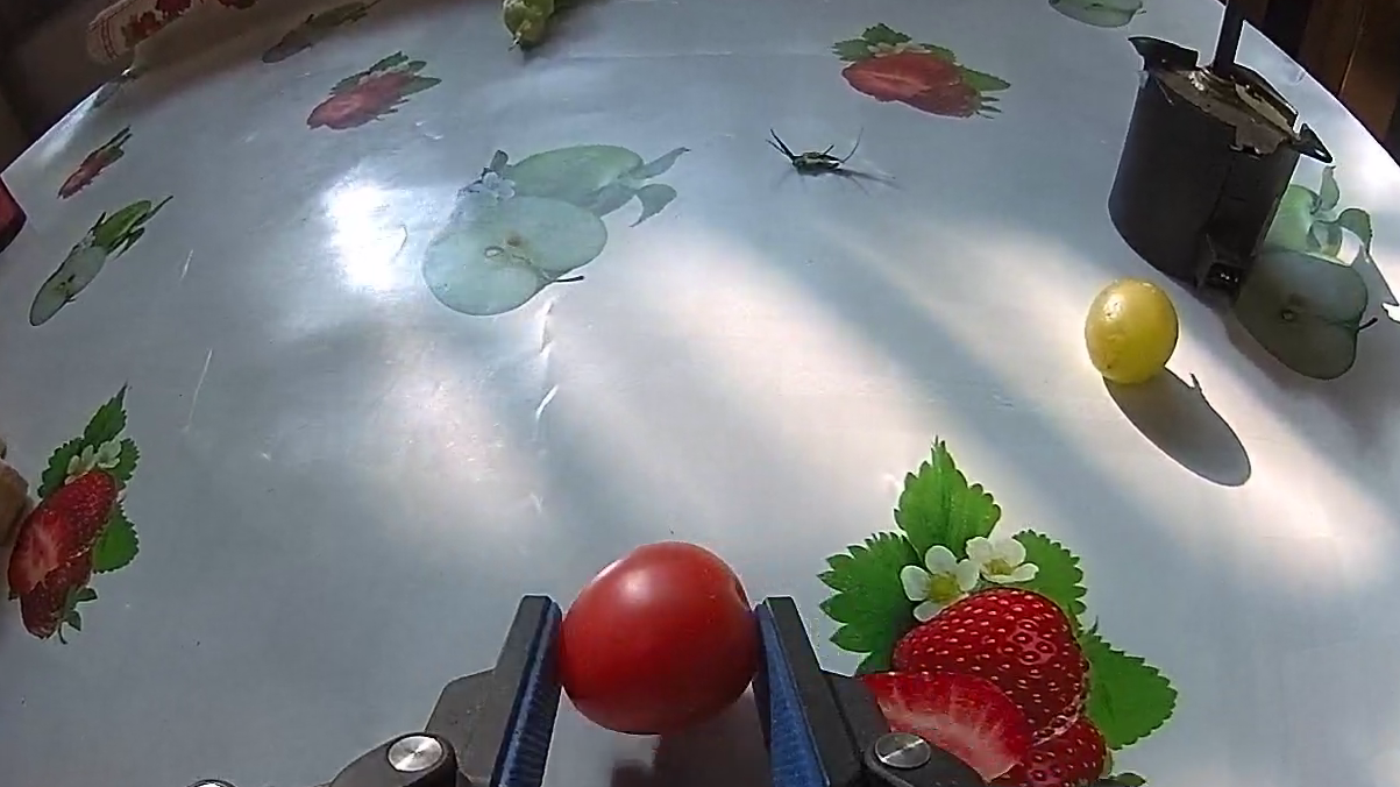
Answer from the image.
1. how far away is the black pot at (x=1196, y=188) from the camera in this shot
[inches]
Relative to the camera, the black pot at (x=1196, y=188) sits at a depth of 6.2 in.
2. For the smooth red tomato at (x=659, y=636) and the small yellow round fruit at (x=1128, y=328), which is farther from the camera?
For the smooth red tomato at (x=659, y=636) versus the small yellow round fruit at (x=1128, y=328), the deeper object is the small yellow round fruit.
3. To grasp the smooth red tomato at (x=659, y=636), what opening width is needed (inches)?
The true width of the smooth red tomato at (x=659, y=636) is 1.3 in.
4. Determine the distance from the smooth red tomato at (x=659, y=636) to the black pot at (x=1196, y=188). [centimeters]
The estimated distance from the black pot at (x=1196, y=188) to the smooth red tomato at (x=659, y=636) is 19.7 cm.
